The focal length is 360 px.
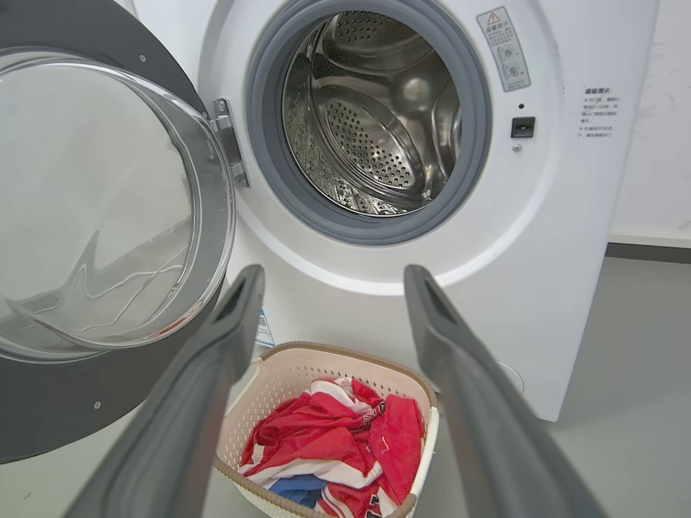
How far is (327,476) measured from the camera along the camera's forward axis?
1.651 feet

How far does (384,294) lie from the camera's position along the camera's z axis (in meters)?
0.567

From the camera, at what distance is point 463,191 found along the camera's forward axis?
1.477 ft

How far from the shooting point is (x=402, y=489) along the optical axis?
1.496ft

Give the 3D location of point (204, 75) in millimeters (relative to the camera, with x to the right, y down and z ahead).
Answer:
(-205, -267, 502)

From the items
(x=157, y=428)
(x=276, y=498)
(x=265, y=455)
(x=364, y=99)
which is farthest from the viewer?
(x=364, y=99)

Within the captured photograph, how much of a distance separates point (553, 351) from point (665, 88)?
0.677 metres

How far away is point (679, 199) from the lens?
842 mm

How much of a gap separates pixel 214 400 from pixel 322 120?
2.913 feet

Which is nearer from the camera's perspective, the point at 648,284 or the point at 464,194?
the point at 464,194

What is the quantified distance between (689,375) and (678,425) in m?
0.124

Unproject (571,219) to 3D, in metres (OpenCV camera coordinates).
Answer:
(0.249, -0.045, 0.401)

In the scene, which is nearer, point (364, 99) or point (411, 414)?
point (411, 414)

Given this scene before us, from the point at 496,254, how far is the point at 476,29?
0.254 m

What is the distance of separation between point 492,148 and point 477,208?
0.076m

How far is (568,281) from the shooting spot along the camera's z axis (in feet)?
1.444

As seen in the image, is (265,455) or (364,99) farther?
(364,99)

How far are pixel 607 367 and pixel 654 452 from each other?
0.550ft

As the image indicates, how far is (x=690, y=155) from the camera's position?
2.601 feet

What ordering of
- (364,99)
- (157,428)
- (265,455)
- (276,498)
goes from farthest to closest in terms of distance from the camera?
(364,99), (265,455), (276,498), (157,428)

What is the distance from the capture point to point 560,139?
14.53 inches

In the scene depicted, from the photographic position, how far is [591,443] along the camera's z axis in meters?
0.566

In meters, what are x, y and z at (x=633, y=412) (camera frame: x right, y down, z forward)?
(0.477, 0.255, 0.598)
